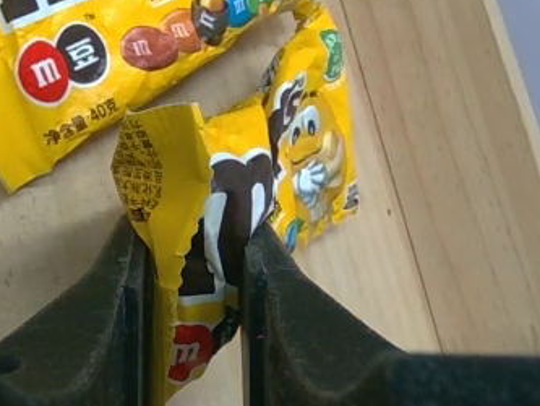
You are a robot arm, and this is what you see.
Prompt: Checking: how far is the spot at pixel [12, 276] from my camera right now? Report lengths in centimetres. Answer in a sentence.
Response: It's roughly 13.1 cm from the lens.

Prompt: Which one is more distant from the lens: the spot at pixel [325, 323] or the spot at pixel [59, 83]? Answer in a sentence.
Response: My answer is the spot at pixel [59, 83].

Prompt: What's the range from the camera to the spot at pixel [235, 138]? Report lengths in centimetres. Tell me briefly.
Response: About 12.5 cm.

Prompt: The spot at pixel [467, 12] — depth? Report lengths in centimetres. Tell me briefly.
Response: Approximately 23.9 cm.

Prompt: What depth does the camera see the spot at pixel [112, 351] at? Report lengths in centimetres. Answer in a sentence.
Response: It's 7.8 cm away.

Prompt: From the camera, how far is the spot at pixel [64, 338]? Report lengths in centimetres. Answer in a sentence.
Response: It's about 8.1 cm away.

